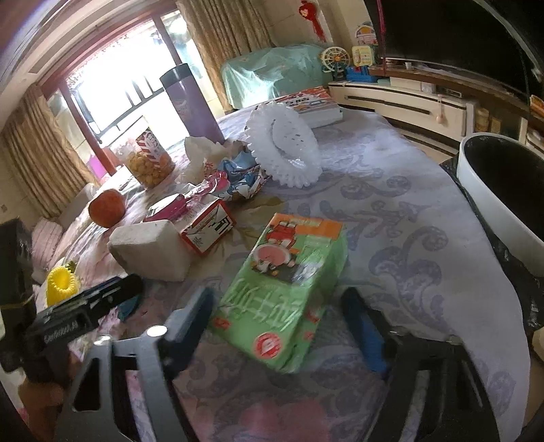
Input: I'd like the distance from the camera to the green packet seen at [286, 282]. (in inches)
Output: Approximately 3.7 inches
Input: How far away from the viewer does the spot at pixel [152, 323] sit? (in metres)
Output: Approximately 0.144 metres
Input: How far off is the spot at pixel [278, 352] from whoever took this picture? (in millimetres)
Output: Approximately 74 millimetres
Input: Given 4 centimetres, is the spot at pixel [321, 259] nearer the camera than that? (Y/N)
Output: N
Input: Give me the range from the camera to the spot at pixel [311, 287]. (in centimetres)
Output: Approximately 8.8 centimetres
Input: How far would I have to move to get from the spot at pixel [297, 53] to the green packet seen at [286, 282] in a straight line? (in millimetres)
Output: Approximately 1901 millimetres
